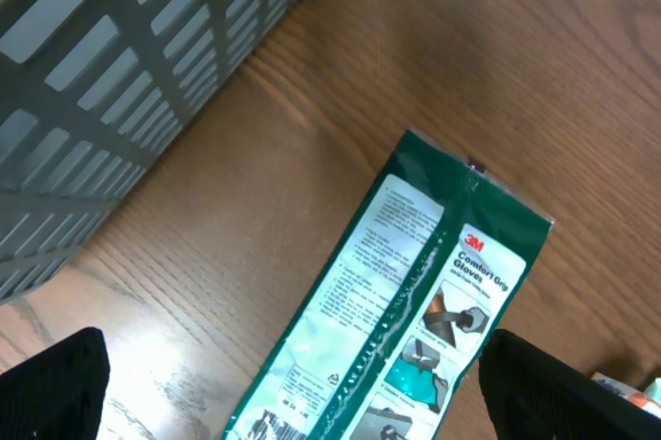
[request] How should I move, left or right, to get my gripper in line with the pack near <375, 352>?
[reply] Right, judging by the image.
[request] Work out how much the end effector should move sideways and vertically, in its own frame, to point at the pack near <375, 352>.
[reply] It's 6cm right and 17cm down.
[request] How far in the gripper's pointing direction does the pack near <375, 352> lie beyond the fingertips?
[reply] Roughly 17cm.
